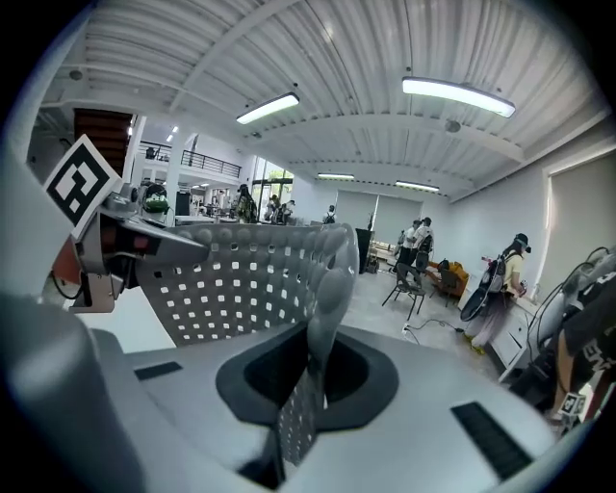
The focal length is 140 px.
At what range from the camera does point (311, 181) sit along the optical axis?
176.42 inches

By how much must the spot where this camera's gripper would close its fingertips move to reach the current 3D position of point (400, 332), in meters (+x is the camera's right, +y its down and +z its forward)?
(1.021, 0.926, 1.277)

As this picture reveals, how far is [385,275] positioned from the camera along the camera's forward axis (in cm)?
333.7

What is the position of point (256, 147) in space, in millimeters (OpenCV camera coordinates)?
(-1396, -2476, 3021)

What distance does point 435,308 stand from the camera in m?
1.942

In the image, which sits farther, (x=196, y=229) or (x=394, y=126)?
(x=394, y=126)

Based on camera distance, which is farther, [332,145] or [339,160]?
[339,160]

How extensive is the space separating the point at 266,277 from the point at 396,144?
3324 mm

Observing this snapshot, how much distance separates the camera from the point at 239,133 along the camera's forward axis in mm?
2531

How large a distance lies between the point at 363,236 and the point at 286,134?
103.97 inches

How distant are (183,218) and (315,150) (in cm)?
327.4

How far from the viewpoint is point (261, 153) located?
321.1cm

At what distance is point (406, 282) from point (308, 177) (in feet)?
13.590

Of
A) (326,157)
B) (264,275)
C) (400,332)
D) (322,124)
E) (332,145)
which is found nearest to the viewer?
(264,275)

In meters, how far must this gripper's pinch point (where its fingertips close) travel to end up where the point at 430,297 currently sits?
3.396

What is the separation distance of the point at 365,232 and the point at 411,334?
2.228 meters

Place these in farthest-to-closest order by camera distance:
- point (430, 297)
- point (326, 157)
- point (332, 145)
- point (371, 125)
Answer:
point (326, 157), point (332, 145), point (430, 297), point (371, 125)

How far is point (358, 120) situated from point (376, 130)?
1.795ft

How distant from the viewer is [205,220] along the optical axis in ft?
7.998

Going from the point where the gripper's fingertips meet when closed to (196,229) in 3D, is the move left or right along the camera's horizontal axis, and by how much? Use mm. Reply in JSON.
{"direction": "left", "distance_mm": 135}

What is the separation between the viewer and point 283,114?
6.266ft

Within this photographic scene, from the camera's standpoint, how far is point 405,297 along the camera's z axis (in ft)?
7.555

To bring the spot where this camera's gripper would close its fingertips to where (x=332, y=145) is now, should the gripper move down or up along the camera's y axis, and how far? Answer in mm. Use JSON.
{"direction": "up", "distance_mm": 2348}

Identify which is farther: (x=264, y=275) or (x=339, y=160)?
(x=339, y=160)

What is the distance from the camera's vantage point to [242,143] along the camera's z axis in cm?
274.8

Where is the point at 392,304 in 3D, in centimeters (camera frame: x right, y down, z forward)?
(122.9, 88.2, 200.5)

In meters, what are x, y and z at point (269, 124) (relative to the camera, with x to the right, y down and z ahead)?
(-0.833, -2.385, 2.236)
